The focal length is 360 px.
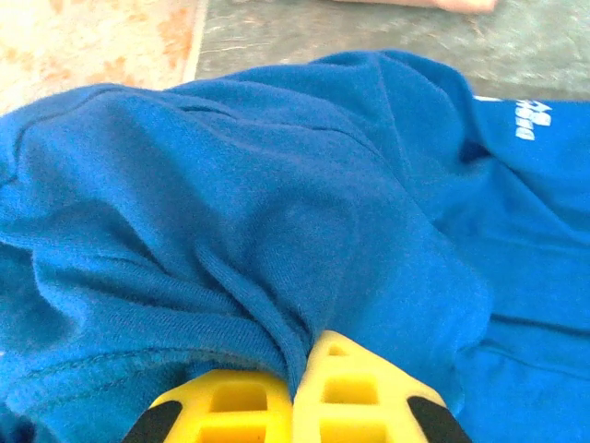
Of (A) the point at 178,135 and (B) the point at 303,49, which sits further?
(B) the point at 303,49

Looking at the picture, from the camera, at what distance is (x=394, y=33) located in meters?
0.26

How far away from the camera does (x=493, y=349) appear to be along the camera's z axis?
179mm

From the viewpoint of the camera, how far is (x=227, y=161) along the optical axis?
0.09 meters

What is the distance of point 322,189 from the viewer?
0.10 m

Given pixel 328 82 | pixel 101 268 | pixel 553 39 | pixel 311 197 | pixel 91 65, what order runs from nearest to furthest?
pixel 101 268
pixel 311 197
pixel 328 82
pixel 553 39
pixel 91 65

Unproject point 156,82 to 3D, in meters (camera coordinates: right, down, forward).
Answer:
(-0.136, -0.142, 0.366)

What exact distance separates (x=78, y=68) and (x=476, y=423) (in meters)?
0.37

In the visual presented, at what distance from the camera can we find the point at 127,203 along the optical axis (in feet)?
0.26

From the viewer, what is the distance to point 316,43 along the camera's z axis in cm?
28.5

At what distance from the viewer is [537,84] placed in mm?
225

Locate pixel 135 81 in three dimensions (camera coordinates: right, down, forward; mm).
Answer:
(-150, -135, 347)

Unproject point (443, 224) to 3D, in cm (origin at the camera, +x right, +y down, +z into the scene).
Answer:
(7.4, 0.1, 17.4)

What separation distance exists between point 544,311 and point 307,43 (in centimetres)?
24.4

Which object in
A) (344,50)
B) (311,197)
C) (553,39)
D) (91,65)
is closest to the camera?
(311,197)

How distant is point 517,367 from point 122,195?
0.637ft

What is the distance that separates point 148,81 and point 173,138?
318 mm

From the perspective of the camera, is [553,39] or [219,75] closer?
[553,39]

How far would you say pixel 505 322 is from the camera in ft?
0.58

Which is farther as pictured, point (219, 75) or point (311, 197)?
point (219, 75)

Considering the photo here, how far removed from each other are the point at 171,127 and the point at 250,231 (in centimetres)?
3.2

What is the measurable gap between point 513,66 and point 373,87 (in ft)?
0.46

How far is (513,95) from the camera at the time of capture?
0.756ft
